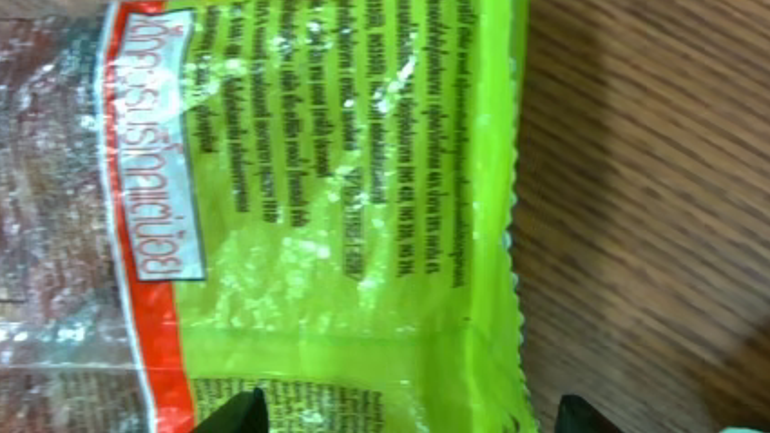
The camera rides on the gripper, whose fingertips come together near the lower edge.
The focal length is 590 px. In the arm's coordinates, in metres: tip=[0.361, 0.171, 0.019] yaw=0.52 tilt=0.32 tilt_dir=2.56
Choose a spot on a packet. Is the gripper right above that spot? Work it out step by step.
Packet: pixel (174, 189)
Where the gripper would land: (413, 404)
Offset right in the picture: about -0.040 m
Offset up in the picture: about 0.038 m
Picture right, in the arm's axes = (cos(yaw), sin(yaw)) = (cos(0.52), sin(0.52)) = (0.868, 0.497)
Picture up, in the arm's axes = (-sin(yaw), cos(yaw)) = (-0.497, 0.868)
Move = offset right * picture right + offset up * picture up = -0.040 * (0.868, 0.497) + 0.038 * (-0.497, 0.868) = (-0.054, 0.013) m
Goal = tip + move = (0.361, 0.171) + (-0.054, 0.013) = (0.307, 0.184) m
Distance to move = sqrt((-0.054)^2 + 0.013^2) = 0.056 m
Lined up (within 0.02 m)? 0.056 >= 0.02, so no
